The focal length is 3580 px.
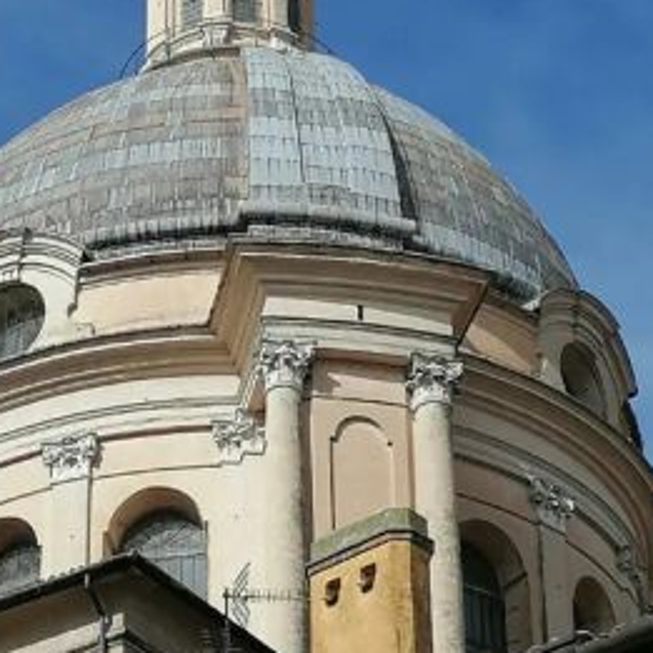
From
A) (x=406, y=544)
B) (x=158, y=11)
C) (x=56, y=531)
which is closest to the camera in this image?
(x=406, y=544)

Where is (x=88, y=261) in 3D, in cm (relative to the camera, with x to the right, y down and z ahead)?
(-301, -83, 4528)

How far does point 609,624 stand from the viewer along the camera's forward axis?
145 feet

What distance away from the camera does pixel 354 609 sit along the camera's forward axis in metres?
27.0

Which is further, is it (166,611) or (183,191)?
(183,191)

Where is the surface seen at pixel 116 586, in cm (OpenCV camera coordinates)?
(-175, 217, 2979)

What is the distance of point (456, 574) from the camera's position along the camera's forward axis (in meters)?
41.5

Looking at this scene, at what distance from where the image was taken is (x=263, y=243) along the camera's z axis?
43.6 m

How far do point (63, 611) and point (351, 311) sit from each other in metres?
13.7

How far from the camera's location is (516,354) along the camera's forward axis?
4595 cm

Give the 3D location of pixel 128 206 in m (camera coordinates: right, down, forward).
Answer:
(-2.58, -1.57, 46.63)

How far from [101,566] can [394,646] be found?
3.98m

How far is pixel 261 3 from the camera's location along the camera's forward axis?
5401 cm

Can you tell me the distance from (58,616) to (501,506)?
14.2 metres

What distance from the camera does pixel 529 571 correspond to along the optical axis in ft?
144

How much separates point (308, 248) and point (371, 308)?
3.48 ft

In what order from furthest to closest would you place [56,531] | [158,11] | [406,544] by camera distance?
[158,11]
[56,531]
[406,544]

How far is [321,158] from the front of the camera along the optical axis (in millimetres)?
46931

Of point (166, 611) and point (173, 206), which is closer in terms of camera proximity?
point (166, 611)

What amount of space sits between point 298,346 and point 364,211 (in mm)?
3908

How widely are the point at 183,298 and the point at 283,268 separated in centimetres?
200

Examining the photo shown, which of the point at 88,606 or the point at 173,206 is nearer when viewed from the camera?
the point at 88,606

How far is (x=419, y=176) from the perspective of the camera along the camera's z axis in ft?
156
